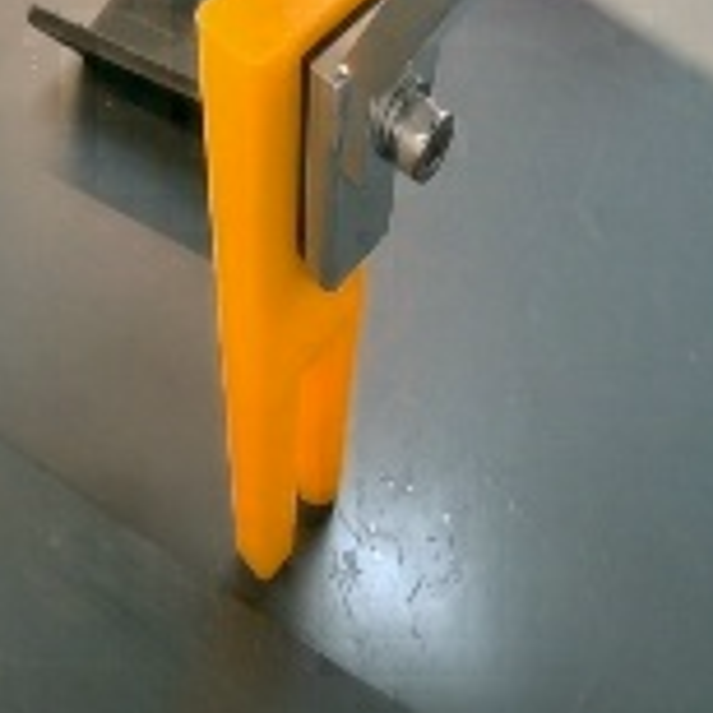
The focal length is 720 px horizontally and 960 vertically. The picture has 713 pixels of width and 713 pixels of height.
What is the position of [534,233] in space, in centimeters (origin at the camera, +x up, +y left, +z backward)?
(3.8, -7.2, -30.7)

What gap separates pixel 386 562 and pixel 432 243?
10.6 cm

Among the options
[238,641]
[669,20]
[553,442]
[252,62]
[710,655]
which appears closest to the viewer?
[669,20]

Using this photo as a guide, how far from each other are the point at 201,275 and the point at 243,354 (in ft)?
0.408

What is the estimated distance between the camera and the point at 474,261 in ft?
0.976

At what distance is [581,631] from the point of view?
0.239 meters

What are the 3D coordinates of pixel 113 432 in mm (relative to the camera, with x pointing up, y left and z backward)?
(-20, 86, -249)

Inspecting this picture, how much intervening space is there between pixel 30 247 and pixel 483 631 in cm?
20.2

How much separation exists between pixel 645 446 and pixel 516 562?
2.42 inches

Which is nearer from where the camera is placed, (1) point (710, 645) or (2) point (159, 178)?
(1) point (710, 645)

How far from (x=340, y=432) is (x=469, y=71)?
17.8cm

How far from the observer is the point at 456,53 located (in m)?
0.350

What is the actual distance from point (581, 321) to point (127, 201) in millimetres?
186

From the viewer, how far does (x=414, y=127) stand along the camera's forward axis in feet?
0.385

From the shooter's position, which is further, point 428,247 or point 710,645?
point 428,247

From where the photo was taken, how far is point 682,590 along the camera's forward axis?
0.816 feet

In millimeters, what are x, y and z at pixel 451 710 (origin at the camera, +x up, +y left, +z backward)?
(-80, -28, -224)

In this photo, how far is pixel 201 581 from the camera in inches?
8.54

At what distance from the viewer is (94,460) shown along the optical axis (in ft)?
0.800

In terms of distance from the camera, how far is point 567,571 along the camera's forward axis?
0.247 meters

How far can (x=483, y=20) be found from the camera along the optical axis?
1.184 ft

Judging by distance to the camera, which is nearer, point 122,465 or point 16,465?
point 16,465

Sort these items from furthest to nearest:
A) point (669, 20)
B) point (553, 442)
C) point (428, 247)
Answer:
1. point (428, 247)
2. point (553, 442)
3. point (669, 20)
